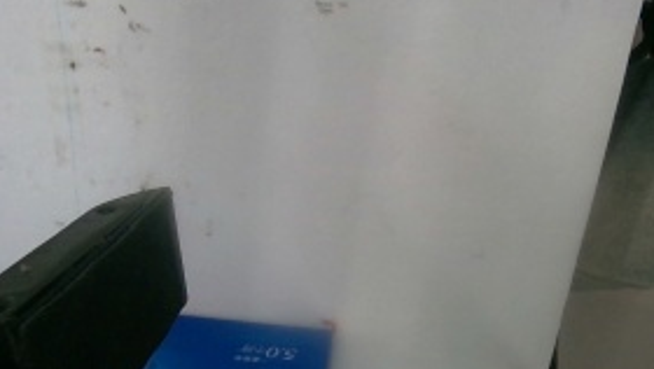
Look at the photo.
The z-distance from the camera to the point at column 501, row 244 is 11.4 inches.
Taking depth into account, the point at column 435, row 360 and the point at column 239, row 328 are 4.9 inches apart.
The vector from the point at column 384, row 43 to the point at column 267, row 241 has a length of 5.2 inches.
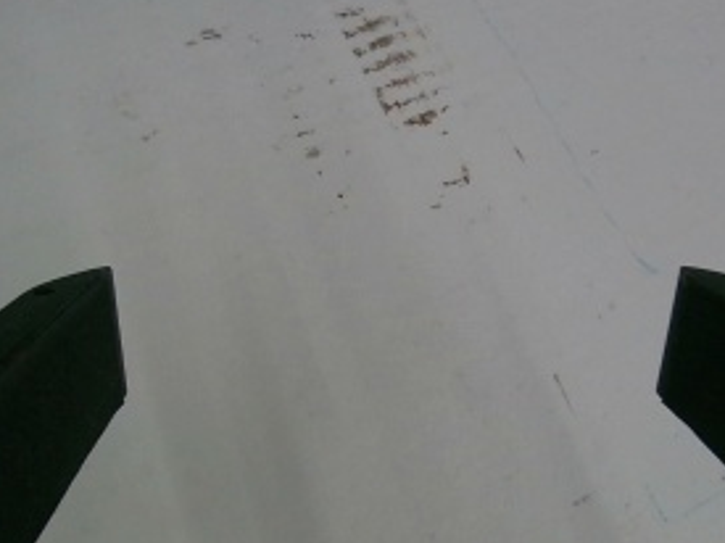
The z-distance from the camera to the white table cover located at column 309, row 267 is 8.9 inches.
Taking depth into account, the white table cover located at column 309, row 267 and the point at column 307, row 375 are 1.7 inches apart.
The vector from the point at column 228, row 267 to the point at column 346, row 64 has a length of 4.5 inches.
